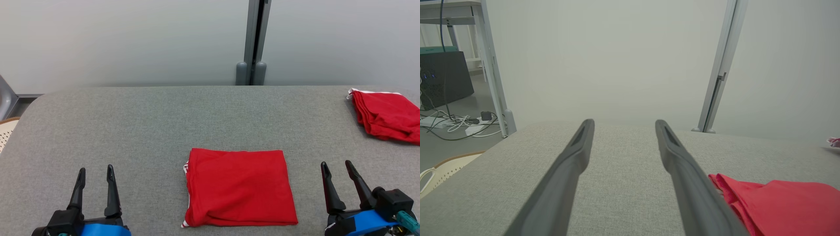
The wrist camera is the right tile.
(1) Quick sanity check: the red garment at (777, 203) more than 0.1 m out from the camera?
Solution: yes
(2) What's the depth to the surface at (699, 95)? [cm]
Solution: around 72.2 cm
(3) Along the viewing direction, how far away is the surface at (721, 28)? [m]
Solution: around 0.613 m
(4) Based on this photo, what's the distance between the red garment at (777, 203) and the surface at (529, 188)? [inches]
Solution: around 14.3 in
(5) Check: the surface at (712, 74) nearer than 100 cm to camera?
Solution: yes
